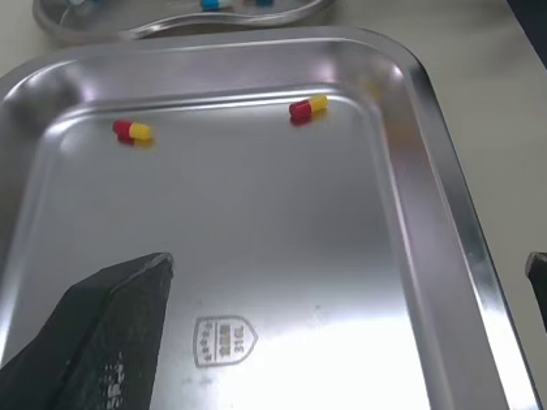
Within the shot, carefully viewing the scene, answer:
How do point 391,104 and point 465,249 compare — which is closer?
point 465,249

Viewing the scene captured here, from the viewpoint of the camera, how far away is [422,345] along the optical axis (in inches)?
7.24

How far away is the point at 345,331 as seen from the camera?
19.1cm

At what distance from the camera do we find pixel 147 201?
0.237 m

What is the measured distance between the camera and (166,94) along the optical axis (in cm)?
27.3

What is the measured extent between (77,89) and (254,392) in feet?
0.594

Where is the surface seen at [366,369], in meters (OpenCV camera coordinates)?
(0.034, 0.060, 0.181)

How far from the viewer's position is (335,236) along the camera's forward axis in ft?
0.711

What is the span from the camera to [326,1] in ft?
0.934

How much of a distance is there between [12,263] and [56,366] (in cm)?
18.6

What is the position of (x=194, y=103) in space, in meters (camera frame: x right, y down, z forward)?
(-0.040, -0.053, 0.273)

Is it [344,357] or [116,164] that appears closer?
[344,357]

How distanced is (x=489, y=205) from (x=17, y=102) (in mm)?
228

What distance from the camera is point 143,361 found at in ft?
0.274

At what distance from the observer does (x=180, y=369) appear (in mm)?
189

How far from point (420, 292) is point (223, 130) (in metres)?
0.127

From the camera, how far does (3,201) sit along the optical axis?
0.231 meters

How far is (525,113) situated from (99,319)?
245 mm

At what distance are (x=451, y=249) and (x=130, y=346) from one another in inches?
5.43

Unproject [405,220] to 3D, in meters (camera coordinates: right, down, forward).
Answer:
(0.057, 0.007, 0.216)
